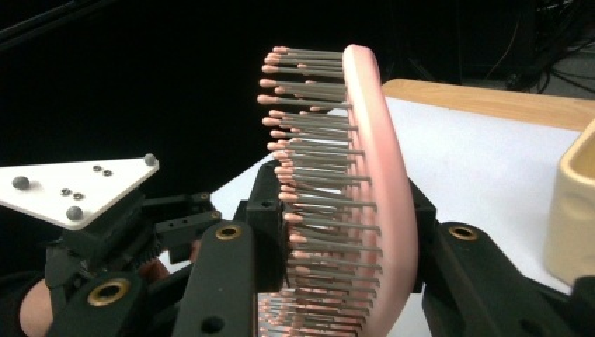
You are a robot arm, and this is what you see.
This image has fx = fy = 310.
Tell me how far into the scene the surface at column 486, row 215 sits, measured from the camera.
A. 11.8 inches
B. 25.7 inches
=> A
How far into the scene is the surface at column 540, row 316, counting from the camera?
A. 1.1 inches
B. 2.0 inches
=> B
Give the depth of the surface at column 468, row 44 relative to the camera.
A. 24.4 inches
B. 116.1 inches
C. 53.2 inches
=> C
